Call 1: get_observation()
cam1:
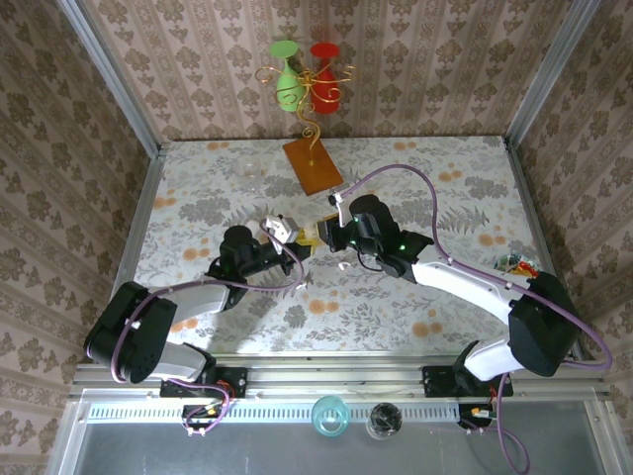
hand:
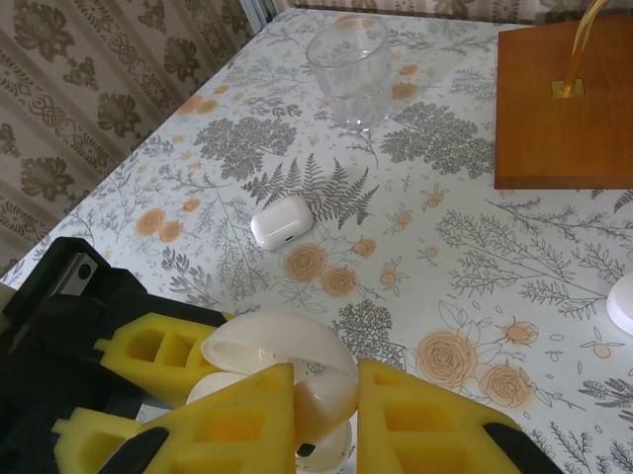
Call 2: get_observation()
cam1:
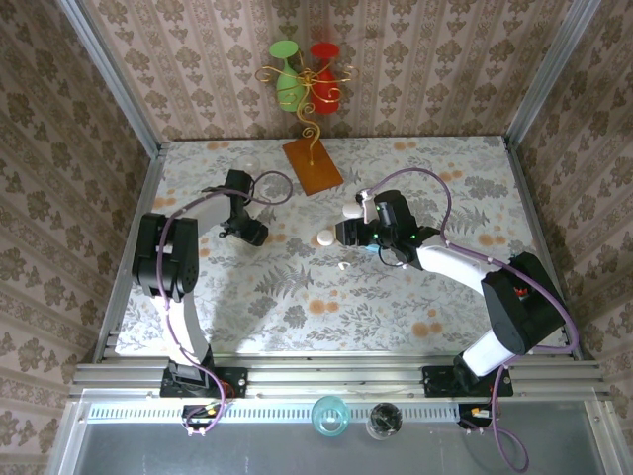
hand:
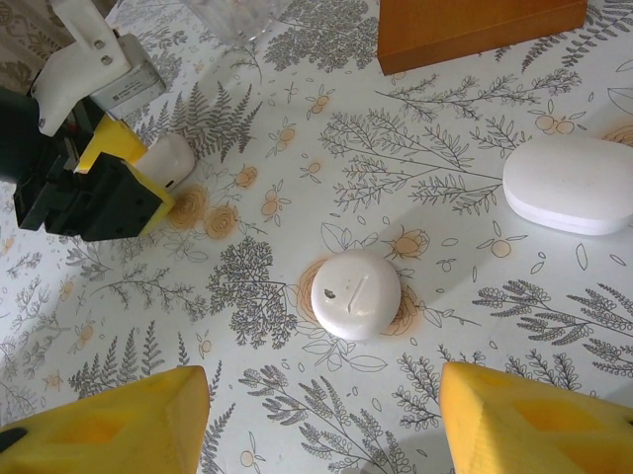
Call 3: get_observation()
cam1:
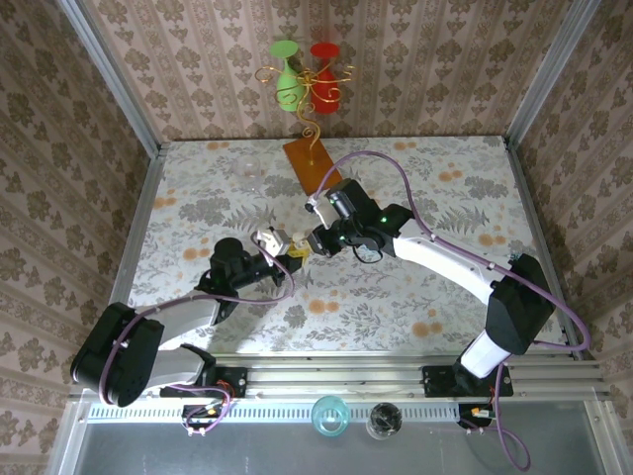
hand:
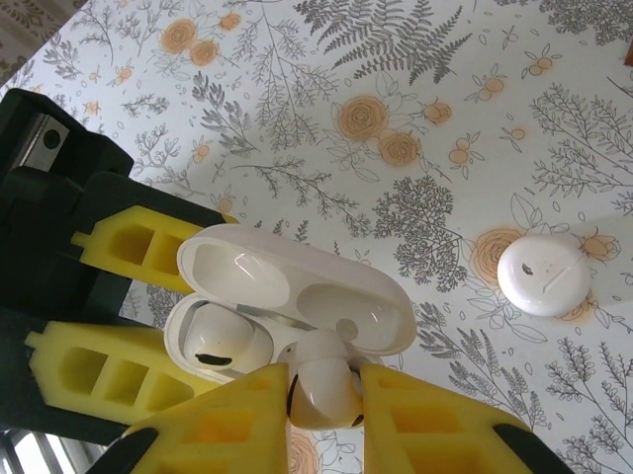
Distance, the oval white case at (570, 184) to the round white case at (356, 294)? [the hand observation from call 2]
Around 111 millimetres.
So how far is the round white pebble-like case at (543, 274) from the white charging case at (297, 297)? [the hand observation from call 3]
188 millimetres or so.
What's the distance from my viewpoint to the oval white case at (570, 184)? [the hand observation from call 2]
That's 170 millimetres.
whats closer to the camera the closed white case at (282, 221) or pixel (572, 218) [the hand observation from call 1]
Pixel (572, 218), I think.
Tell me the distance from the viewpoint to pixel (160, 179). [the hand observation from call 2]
About 315 millimetres from the camera.
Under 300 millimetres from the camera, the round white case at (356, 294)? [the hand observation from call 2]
Yes
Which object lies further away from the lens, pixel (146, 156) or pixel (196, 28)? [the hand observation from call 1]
Pixel (196, 28) is the farther one.
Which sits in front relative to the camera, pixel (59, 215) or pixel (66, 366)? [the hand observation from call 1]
That's pixel (66, 366).
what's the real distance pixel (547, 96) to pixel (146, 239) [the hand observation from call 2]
About 303 millimetres.
